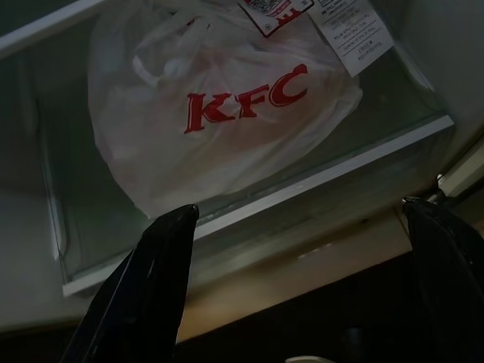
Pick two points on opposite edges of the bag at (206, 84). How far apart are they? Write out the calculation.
Real span ≈ 21.5 cm
Endpoints: (96, 140), (315, 30)
Span in the image = sqrt((315 - 96)^2 + (140 - 30)^2) = 245 px
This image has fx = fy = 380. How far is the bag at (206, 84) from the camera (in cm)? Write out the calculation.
Distance = focal length * real span / span in the image = 380 * 21.5 / 245 = 33.3 cm
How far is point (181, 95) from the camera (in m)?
0.308
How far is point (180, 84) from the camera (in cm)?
30.8
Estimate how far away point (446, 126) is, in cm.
36.1
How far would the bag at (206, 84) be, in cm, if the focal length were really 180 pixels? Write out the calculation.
Distance = focal length * real span / span in the image = 180 * 21.5 / 245 = 15.8 cm
